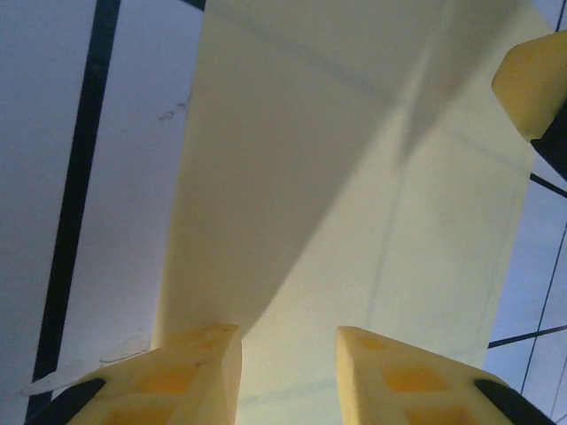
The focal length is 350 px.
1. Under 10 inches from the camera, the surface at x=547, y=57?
yes
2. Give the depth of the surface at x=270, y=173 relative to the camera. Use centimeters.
9.4 centimeters
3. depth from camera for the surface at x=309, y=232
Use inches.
4.2 inches
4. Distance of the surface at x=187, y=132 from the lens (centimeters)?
7.9 centimeters
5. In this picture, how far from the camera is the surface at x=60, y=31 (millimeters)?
62 millimeters
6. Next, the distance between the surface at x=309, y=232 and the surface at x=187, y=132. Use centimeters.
4.7 centimeters
